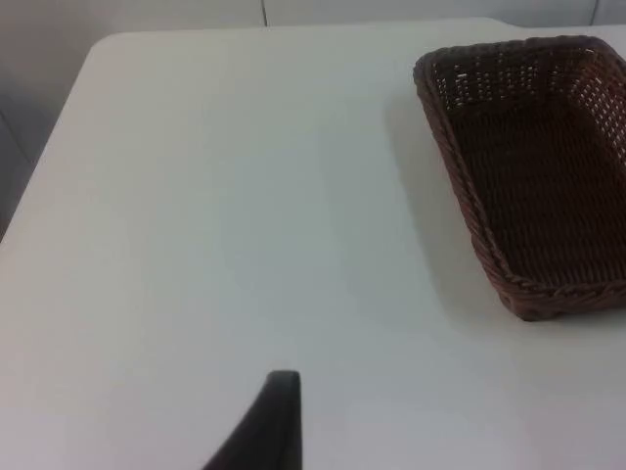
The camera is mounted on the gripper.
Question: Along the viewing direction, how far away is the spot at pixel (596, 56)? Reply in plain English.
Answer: Close to 56.4 centimeters.

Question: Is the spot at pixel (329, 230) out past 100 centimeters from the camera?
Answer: No

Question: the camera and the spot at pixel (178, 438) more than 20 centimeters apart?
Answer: Yes

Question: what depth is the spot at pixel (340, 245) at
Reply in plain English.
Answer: Roughly 51.6 centimeters.

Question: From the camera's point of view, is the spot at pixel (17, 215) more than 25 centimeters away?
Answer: Yes

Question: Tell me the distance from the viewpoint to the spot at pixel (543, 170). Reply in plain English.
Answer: The spot at pixel (543, 170) sits about 54.5 centimeters away.

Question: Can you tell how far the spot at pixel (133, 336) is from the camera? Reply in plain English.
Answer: Roughly 46.8 centimeters.

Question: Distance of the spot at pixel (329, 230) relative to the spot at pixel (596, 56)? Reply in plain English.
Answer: It's about 30.0 centimeters.

